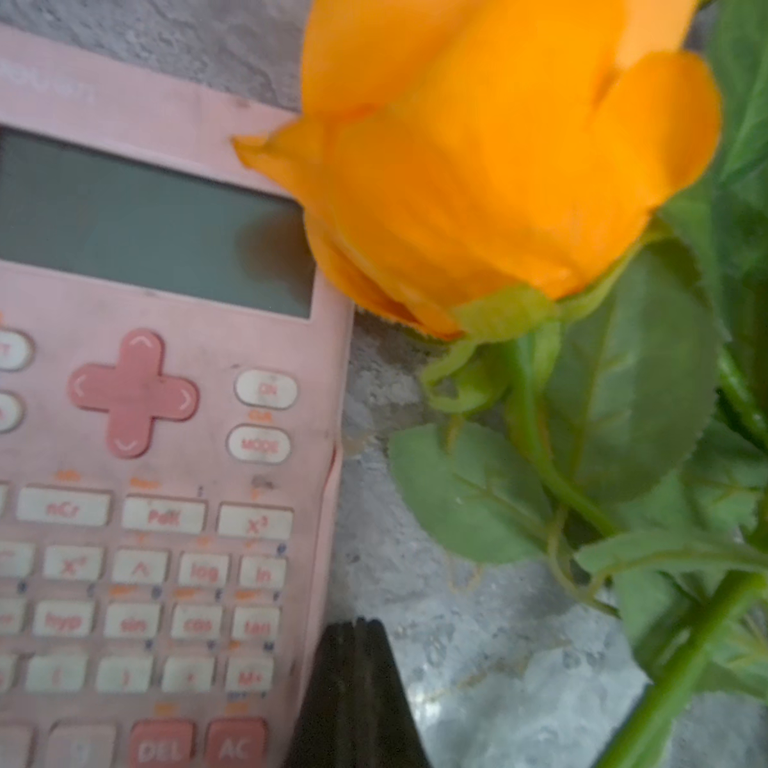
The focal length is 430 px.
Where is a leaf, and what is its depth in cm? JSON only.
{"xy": [468, 484], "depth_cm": 10.1}
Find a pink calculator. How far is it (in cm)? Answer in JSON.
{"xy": [80, 598], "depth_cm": 7.3}
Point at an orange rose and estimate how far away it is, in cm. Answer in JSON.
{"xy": [489, 145], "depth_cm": 5.4}
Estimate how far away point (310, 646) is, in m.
0.082
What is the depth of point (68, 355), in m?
0.078
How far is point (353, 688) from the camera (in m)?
0.072
